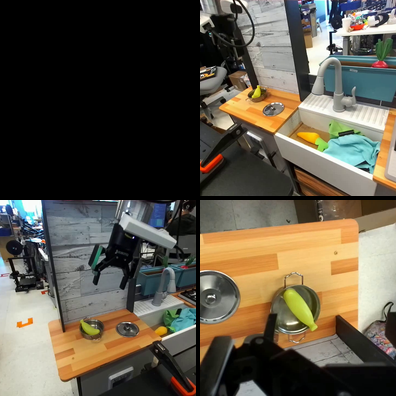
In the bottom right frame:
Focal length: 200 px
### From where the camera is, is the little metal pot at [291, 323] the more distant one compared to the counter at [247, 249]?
yes

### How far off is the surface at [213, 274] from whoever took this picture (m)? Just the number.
0.345

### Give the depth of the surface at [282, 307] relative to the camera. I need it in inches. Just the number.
15.7

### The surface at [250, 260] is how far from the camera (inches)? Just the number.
14.1

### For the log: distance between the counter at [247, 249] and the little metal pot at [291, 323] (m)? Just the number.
0.168

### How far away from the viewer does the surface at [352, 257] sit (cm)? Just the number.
42.1

